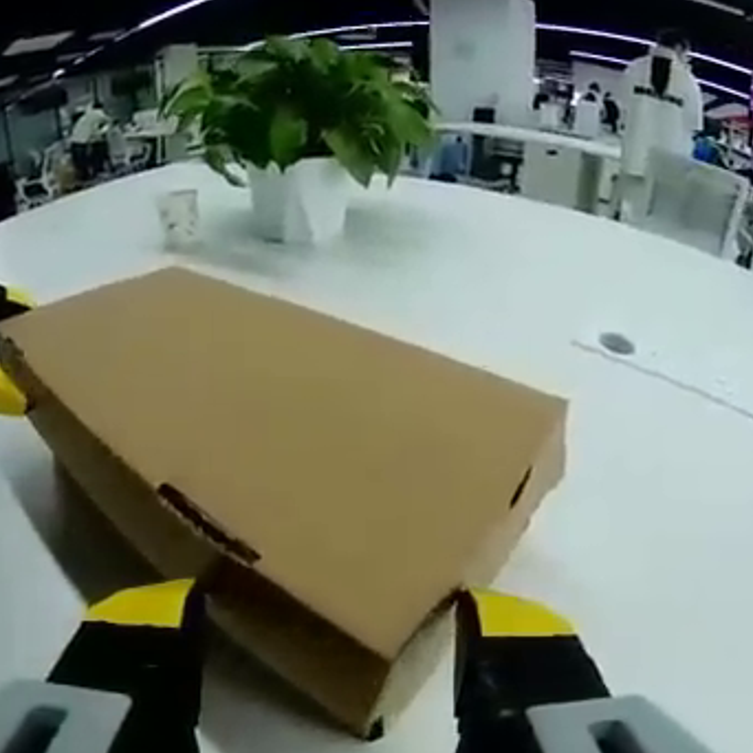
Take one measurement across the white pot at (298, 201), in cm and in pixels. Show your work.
Physical span: about 14.4 cm
Edges: (253, 209), (349, 196)
Apparent span = sqrt((349 - 253)^2 + (209 - 196)^2) = 97 px
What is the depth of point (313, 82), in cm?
50.2
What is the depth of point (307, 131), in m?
0.51
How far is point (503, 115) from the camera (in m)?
4.43
